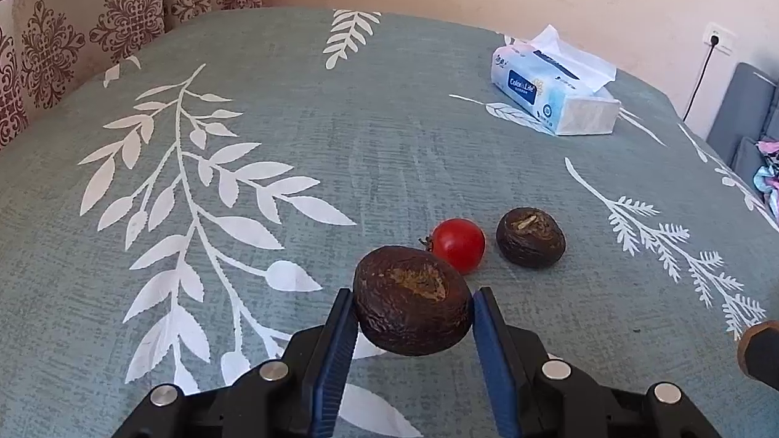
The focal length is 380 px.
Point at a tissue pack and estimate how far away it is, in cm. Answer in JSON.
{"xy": [555, 91], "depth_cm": 32.4}
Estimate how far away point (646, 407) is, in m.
0.062
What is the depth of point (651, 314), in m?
0.190
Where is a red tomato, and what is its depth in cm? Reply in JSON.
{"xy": [459, 243], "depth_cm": 18.6}
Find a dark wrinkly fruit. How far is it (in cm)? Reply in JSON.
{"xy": [413, 310], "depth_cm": 10.9}
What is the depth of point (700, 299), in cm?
20.3
